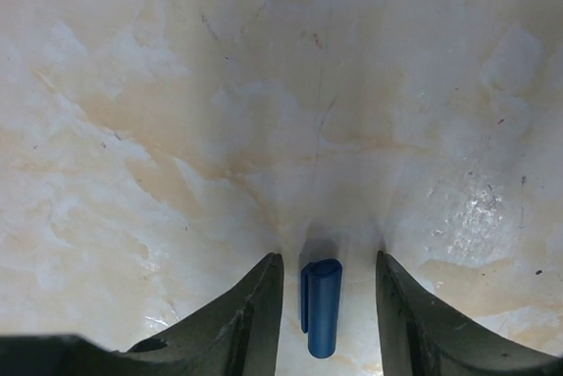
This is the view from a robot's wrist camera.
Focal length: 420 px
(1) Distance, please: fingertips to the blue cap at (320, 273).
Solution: Looks like 0.005 metres.
